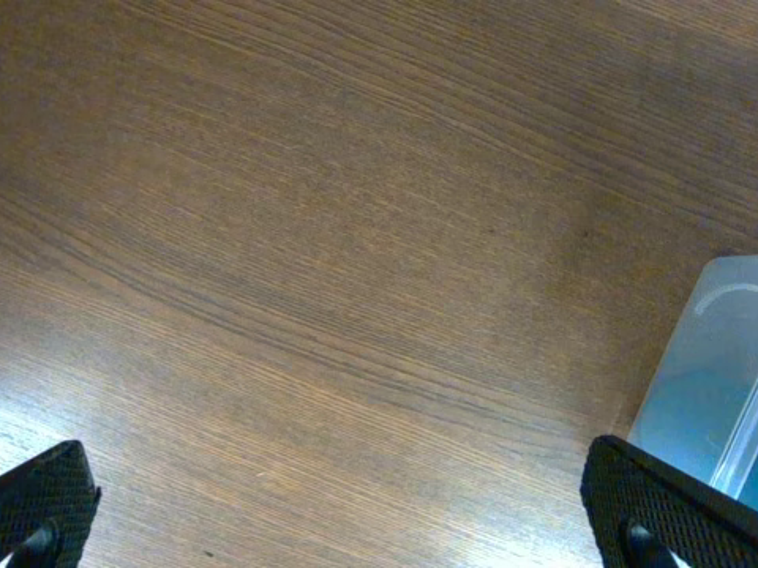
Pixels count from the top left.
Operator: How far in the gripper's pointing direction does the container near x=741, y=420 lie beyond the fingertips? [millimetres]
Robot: 93
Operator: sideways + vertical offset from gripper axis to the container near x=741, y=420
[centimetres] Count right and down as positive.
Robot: (16.5, 7.0)
